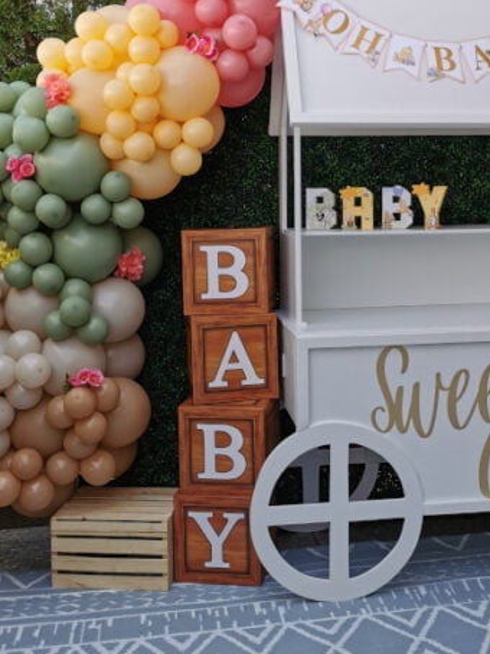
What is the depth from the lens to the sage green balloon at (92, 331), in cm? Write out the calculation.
Edges: (104, 318), (82, 342)
True span across the line of sight ≈ 11.6 cm
Span in pixels = sqrt((104 - 82)^2 + (342 - 318)^2) = 33 px
Focal length ≈ 890 px
Depth = focal length * true span / span in pixels = 890 * 11.6 / 33 = 312.8 cm
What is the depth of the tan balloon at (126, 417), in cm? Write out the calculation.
Edges: (126, 378), (118, 449)
True span across the line of sight ≈ 26.0 cm
Span in pixels = sqrt((126 - 118)^2 + (449 - 378)^2) = 71 px
Depth = focal length * true span / span in pixels = 890 * 26.0 / 71 = 325.9 cm
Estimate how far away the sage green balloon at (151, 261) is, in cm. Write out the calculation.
Edges: (129, 230), (151, 282)
True span across the line of sight ≈ 21.3 cm
Span in pixels = sqrt((151 - 129)^2 + (282 - 230)^2) = 56 px
Depth = focal length * true span / span in pixels = 890 * 21.3 / 56 = 338.5 cm
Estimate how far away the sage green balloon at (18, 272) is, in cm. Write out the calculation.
Edges: (20, 259), (20, 290)
True span across the line of sight ≈ 10.7 cm
Span in pixels = 290 - 259 = 31 px
Depth = focal length * true span / span in pixels = 890 * 10.7 / 31 = 307.2 cm
